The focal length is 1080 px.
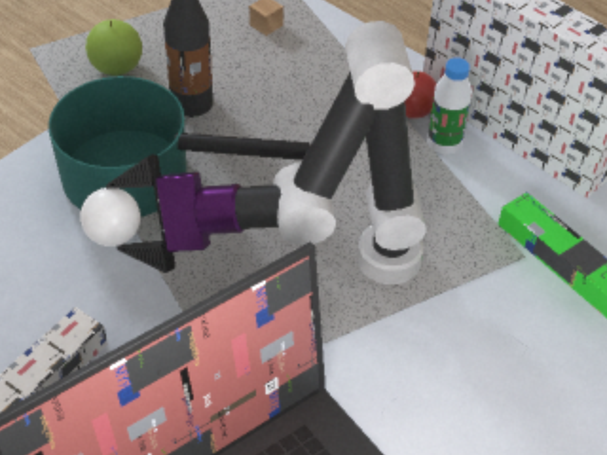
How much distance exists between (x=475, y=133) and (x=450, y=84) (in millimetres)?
131

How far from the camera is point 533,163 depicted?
146.2 cm

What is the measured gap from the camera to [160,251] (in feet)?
3.952

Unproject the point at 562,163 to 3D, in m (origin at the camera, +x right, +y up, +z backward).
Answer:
(0.340, 0.083, -1.422)

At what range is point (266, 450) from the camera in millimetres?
1144

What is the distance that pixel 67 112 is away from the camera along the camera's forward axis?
1402 millimetres

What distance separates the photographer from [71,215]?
1380mm

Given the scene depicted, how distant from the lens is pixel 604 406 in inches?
47.54

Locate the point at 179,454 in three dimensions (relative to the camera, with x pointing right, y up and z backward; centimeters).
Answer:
(-12.7, -23.2, -109.6)

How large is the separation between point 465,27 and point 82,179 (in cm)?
53.2

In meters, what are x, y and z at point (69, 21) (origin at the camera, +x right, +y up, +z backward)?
(-0.603, 0.529, -2.795)

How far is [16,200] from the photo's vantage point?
139.6 centimetres

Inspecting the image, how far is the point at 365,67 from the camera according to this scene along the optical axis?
106.4 centimetres

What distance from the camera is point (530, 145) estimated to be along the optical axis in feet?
4.749
